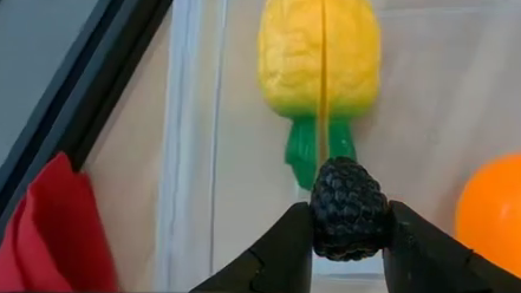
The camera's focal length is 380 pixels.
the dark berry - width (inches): 0.8
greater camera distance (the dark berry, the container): container
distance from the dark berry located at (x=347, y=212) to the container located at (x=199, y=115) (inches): 4.3
